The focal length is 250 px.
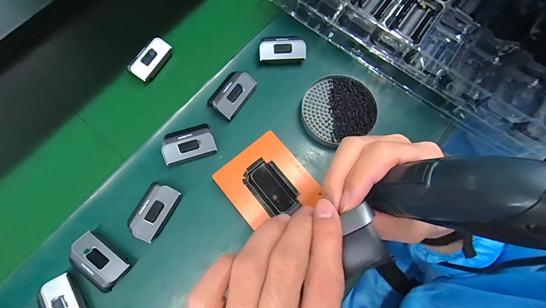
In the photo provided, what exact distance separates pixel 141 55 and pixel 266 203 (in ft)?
1.015

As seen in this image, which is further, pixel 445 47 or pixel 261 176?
pixel 445 47

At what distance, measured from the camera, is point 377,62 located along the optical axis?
0.400 meters

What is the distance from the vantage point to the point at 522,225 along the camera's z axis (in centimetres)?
10.2

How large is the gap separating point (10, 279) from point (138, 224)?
7.60 inches

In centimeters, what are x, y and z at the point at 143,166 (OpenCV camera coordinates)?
(-19.0, 1.8, 35.8)

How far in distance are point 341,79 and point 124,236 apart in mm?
396

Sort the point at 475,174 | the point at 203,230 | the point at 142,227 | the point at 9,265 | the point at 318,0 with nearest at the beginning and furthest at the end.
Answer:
1. the point at 475,174
2. the point at 142,227
3. the point at 203,230
4. the point at 318,0
5. the point at 9,265

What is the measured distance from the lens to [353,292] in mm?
458

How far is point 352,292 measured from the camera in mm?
457

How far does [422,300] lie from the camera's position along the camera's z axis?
0.342m

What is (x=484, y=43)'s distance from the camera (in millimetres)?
383

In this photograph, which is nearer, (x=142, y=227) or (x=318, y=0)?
(x=142, y=227)

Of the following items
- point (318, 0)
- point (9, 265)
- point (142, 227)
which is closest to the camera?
point (142, 227)

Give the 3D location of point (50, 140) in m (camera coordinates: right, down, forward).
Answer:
(-0.553, -0.034, 0.600)

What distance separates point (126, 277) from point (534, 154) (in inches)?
23.28

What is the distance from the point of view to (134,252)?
34.0 centimetres

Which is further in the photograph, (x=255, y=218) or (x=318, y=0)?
(x=318, y=0)

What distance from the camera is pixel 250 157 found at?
0.363 meters

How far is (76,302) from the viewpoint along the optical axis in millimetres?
304

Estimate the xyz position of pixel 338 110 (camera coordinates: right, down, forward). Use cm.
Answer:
(10.0, -6.8, 39.1)

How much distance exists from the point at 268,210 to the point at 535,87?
426mm

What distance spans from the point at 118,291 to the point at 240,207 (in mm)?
194
